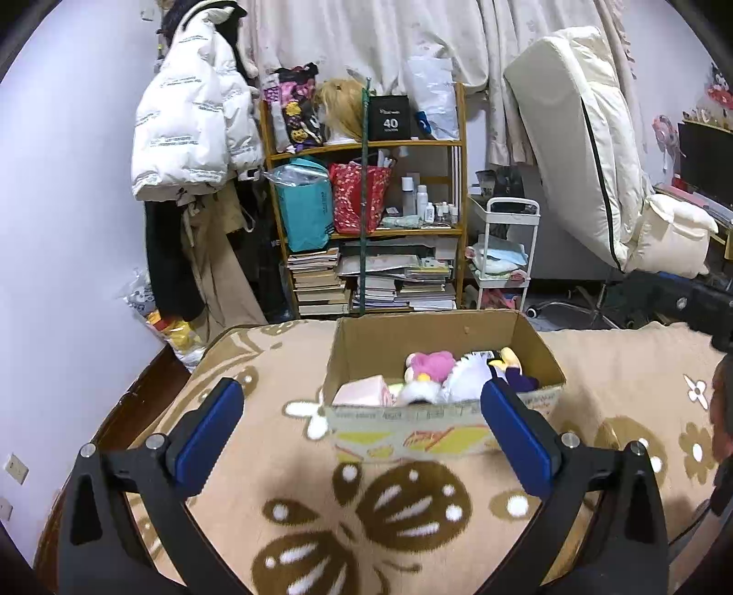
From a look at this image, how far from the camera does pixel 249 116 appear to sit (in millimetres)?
718

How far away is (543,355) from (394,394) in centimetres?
18.4

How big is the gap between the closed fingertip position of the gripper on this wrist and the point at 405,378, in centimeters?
20.9

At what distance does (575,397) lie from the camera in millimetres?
314

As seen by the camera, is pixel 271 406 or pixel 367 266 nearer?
pixel 271 406

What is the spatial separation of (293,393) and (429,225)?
0.82 metres

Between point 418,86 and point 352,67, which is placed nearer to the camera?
point 418,86

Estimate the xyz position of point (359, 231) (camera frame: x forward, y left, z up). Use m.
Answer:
(0.982, 0.010, 0.237)

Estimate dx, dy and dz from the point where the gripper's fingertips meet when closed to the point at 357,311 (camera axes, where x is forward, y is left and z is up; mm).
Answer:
(1019, 22, -17)

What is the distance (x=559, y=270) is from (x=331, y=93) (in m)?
1.39

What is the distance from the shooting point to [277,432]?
0.33 meters

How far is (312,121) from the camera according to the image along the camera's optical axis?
85.6 centimetres

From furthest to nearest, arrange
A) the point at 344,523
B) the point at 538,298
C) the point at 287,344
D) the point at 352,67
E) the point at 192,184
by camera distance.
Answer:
the point at 538,298, the point at 352,67, the point at 192,184, the point at 287,344, the point at 344,523

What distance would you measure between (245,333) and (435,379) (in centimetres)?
41.0

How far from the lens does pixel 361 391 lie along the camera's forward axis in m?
0.28

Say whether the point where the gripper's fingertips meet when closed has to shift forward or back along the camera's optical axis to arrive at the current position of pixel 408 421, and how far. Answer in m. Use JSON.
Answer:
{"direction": "forward", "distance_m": 0.104}

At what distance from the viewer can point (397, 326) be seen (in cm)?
35.4

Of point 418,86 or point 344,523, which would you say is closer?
point 344,523

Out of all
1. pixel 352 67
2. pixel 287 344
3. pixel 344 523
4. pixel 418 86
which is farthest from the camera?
pixel 352 67

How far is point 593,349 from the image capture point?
38.8 cm

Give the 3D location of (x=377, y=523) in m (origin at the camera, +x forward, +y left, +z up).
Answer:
(0.219, -0.015, -0.229)

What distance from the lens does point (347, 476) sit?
0.27 metres

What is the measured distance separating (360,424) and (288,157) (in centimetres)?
91.1

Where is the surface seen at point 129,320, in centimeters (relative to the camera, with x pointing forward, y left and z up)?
(85.2, 94.0, -8.9)

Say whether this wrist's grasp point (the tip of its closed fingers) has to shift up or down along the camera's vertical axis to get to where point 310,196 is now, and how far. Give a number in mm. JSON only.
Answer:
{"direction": "up", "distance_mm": 372}

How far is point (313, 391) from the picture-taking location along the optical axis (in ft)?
1.28

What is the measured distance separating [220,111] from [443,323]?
813mm
